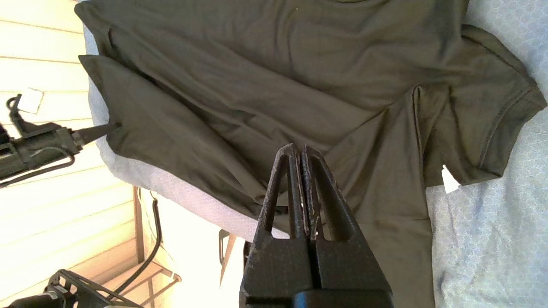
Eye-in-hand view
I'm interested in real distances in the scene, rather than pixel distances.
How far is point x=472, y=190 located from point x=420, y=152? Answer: It comes to 7.1 cm.
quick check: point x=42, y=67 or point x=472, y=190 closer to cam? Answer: Point x=472, y=190, it seems.
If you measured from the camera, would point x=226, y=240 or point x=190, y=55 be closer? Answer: Point x=190, y=55, I think.
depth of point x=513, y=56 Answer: About 23.6 cm.
